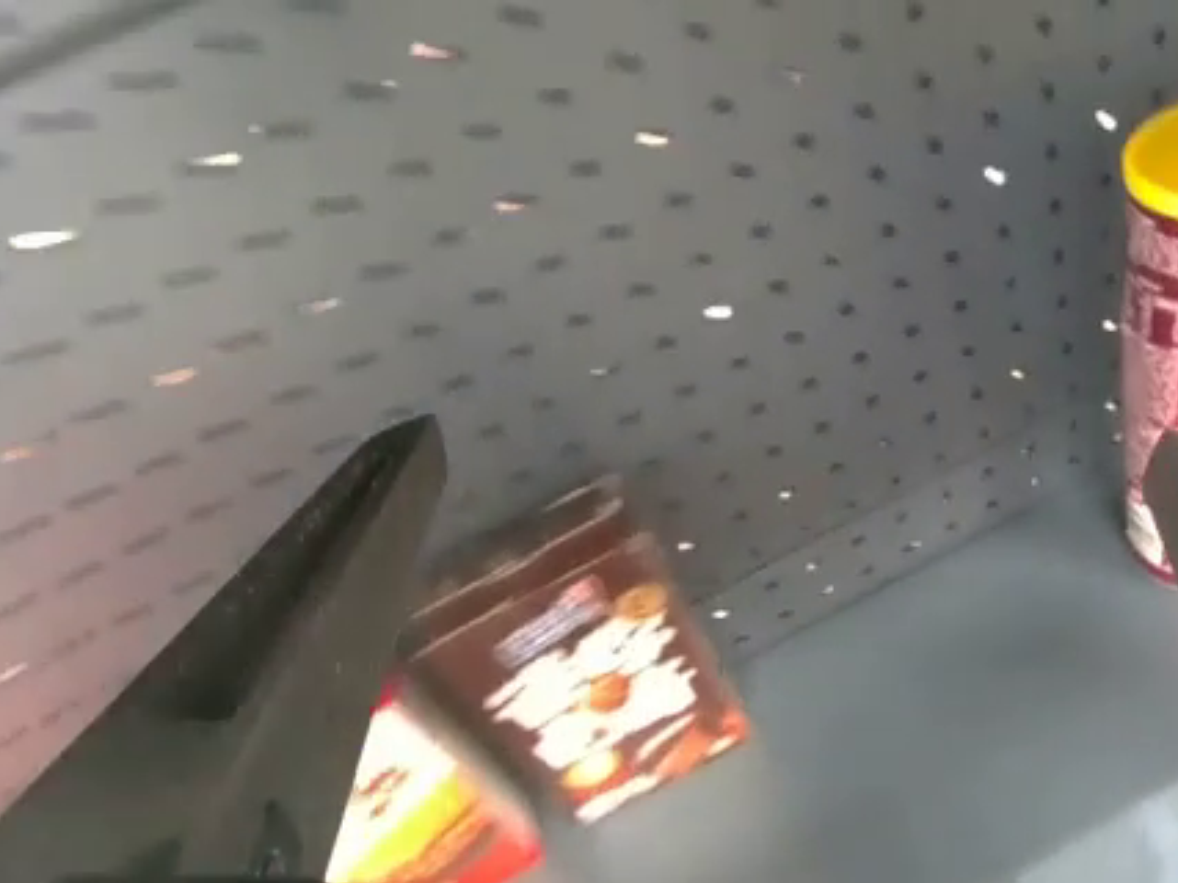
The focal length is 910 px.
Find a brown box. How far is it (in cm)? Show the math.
Position in the image: (566, 660)
Endpoints: (462, 722), (683, 603)
Apparent size = √((683 - 462)² + (722 - 603)²) = 251 px
Real size ≈ 10.1 cm
Depth = focal length · real size / apparent size = 910 · 10.1 / 251 = 36.6 cm
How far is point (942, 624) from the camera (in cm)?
45.4
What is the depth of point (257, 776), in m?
0.077
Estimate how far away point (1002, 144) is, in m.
0.359
